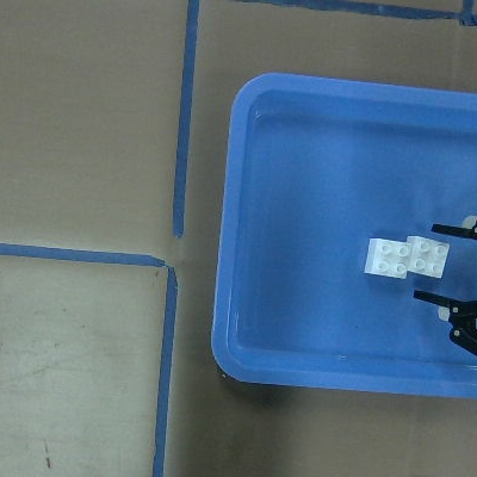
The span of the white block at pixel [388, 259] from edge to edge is 3.6 cm.
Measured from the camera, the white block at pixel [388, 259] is 49.5 cm away.
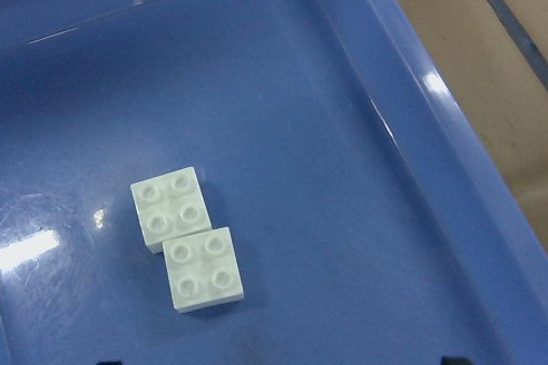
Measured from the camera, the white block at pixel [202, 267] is 25.6 cm away.
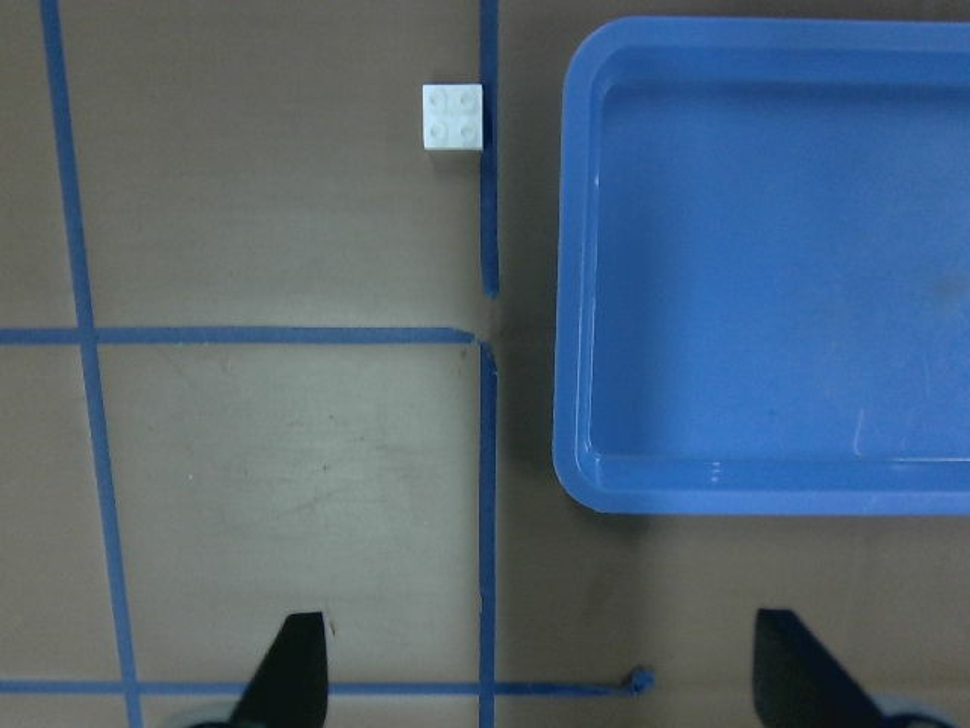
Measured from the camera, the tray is 42.2 cm away.
